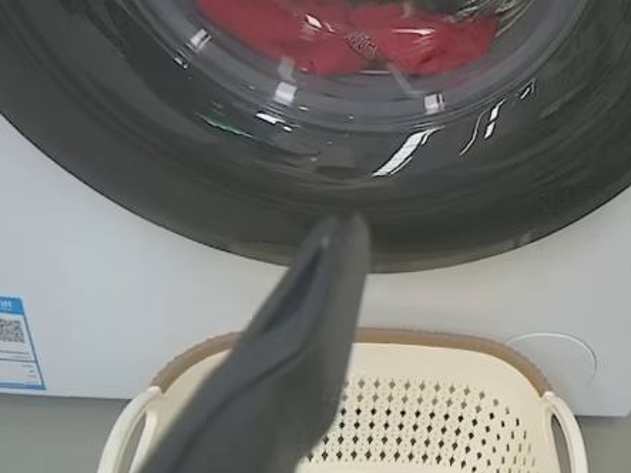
Query: What depth does the camera see the cream basket near (546, 409) at? (in meters) Use a full sentence.
Result: The camera's distance to the cream basket near (546, 409) comes out to 0.511 m.
Query: What depth does the camera see the point at (235, 77) at? (in meters) Use a full sentence.
Result: The camera's distance to the point at (235, 77) comes out to 0.489 m.
Query: What depth does the camera see the point at (89, 265) at? (in meters) Use a full sentence.
Result: The camera's distance to the point at (89, 265) comes out to 0.580 m.
